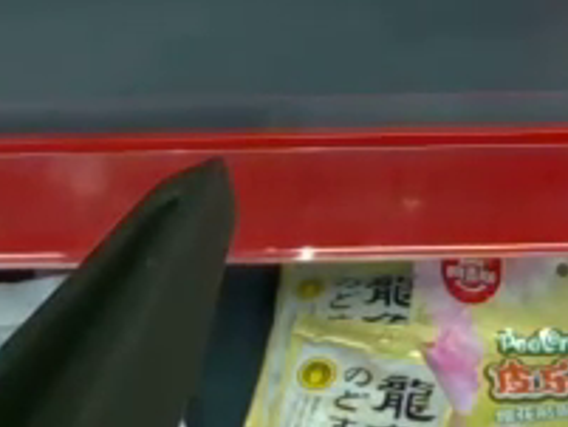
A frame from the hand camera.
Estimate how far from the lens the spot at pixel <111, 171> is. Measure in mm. ~294 millimeters
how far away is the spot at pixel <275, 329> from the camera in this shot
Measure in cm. ~71 centimeters
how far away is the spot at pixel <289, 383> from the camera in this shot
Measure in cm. ~68 centimeters
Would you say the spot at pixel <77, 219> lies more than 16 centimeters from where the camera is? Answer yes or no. yes
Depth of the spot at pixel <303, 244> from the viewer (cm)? ~29 centimeters
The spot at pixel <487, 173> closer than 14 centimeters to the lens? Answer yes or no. no
